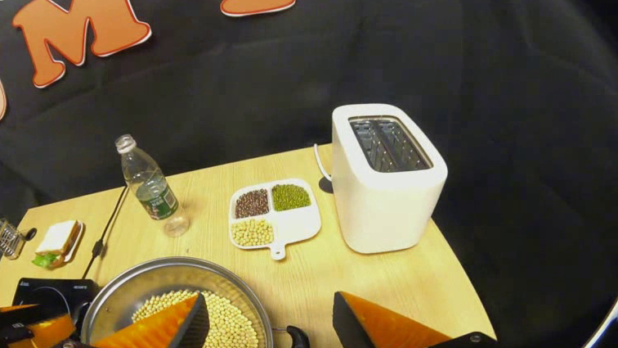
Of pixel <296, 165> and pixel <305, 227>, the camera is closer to pixel <305, 227>.
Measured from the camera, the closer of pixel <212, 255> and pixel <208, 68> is pixel <212, 255>.
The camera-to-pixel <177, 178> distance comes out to 62 centimeters.
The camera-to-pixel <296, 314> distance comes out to 31 centimeters.
